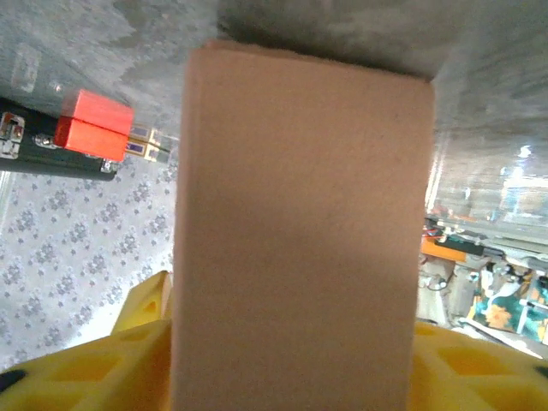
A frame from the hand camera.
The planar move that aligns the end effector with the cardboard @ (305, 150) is 0.00 metres to the right and 0.06 metres up.
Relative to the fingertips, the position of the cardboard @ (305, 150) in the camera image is higher.
